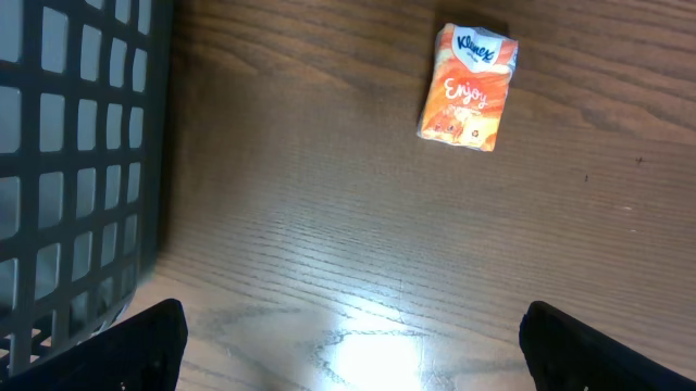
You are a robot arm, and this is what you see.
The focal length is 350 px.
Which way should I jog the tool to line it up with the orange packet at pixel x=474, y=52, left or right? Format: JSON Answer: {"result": "right"}
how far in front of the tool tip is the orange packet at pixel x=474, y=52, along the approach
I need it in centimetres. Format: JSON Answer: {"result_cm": 17.4}
